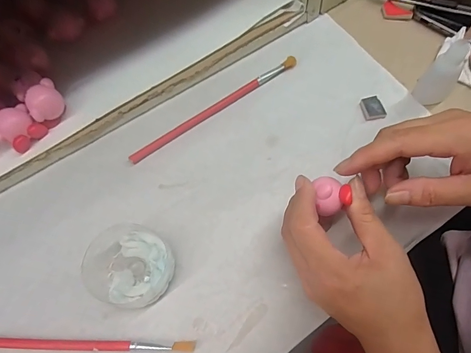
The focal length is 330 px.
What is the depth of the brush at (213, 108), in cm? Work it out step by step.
Opposite edges: (131, 161), (295, 59)
Physical span across the line of sight ≈ 19.5 cm
Span in the image = √((295 − 131)² + (161 − 59)²) = 193 px
Distance = focal length × physical span ÷ span in the image = 330 × 19.5 ÷ 193 = 33.3 cm
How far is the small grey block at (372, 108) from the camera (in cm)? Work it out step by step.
Opposite edges: (368, 96), (376, 119)
Physical span across the line of sight ≈ 2.4 cm
Span in the image = √((376 − 368)² + (119 − 96)²) = 24 px
Distance = focal length × physical span ÷ span in the image = 330 × 2.4 ÷ 24 = 33.0 cm
